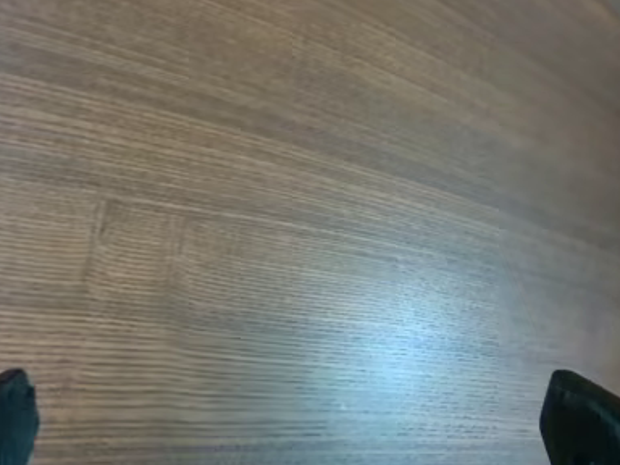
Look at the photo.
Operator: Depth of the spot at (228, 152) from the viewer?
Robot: I'd say 26.2 cm.
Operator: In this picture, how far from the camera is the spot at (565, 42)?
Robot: Roughly 44.1 cm from the viewpoint.
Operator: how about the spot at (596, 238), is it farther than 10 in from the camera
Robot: Yes
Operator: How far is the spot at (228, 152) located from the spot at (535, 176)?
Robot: approx 24.9 cm
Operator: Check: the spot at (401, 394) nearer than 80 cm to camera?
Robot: Yes
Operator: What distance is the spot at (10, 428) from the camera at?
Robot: 8.7 cm, roughly.
